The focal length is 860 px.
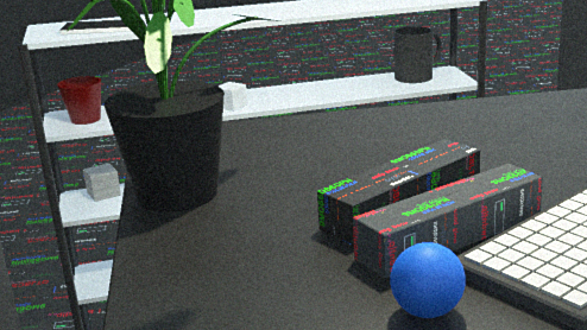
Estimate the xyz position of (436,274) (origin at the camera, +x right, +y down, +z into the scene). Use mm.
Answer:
(104, 80, 613)

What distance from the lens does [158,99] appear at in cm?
84.6

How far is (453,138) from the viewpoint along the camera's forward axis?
98.9cm

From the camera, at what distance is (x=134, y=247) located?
30.93 inches

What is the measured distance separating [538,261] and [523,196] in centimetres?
10.2

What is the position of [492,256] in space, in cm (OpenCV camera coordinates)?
(16.4, 7.6, 69.6)

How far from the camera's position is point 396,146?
0.975 m

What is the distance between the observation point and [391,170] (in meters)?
0.810

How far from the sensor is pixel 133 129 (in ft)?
2.651

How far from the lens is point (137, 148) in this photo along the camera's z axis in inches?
32.26

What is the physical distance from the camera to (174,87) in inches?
33.37

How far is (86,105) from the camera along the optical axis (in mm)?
1660

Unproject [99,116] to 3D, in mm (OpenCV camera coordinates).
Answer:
(-374, -92, 1694)
